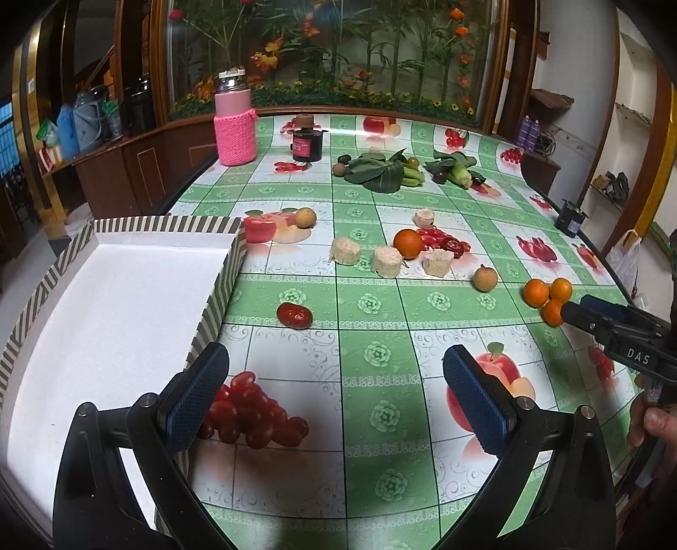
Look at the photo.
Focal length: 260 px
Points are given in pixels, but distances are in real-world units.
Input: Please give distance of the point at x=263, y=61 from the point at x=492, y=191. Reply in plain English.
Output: The point at x=263, y=61 and the point at x=492, y=191 are 44.2 inches apart.
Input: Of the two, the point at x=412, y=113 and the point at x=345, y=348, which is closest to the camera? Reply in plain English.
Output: Comparing the point at x=412, y=113 with the point at x=345, y=348, the nearer to the camera is the point at x=345, y=348.
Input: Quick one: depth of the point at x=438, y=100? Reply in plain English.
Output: From the viewpoint of this photo, the point at x=438, y=100 is 43.9 inches away.
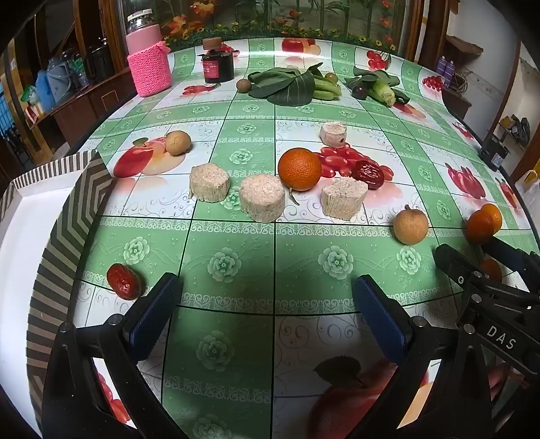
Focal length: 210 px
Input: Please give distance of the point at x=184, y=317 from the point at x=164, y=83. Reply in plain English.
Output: The point at x=184, y=317 and the point at x=164, y=83 are 15.9 inches apart.
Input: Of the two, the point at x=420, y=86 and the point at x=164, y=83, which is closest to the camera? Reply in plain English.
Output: Comparing the point at x=420, y=86 with the point at x=164, y=83, the nearer to the camera is the point at x=164, y=83.
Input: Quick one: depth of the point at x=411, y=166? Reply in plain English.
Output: From the viewpoint of this photo, the point at x=411, y=166 is 7.0 inches away.
